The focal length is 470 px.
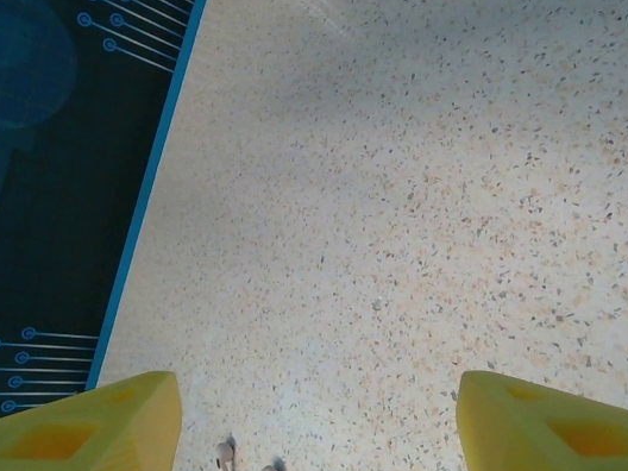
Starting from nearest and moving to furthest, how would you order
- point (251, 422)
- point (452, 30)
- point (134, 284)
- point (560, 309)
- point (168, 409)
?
1. point (168, 409)
2. point (560, 309)
3. point (452, 30)
4. point (251, 422)
5. point (134, 284)

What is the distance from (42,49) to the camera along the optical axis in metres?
0.60

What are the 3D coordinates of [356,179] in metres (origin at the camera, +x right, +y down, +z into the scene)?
(0.030, -0.040, 0.332)

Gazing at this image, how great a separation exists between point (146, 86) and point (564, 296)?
2.150ft

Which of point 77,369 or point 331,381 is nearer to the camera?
point 331,381

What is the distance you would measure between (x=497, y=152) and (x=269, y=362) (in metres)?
0.23

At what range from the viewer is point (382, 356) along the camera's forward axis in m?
0.28

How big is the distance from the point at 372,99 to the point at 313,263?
0.420ft

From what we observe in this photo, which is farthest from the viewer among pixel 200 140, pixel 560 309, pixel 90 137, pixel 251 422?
pixel 90 137

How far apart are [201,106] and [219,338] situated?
0.979 feet

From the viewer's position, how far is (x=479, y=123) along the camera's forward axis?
263mm

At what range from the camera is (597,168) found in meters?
0.21

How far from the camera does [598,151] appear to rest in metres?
0.21

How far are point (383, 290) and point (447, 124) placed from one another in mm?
109

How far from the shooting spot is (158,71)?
69.8 cm

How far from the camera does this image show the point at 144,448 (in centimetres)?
7.8

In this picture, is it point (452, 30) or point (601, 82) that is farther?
point (452, 30)

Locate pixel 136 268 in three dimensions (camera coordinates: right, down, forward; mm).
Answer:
(-241, 44, 629)

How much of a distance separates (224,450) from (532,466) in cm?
35.4

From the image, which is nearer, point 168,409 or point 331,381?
point 168,409

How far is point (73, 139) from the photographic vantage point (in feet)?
2.13

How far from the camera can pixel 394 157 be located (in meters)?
0.31

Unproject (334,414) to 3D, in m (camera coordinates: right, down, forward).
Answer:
(0.013, 0.115, 0.303)
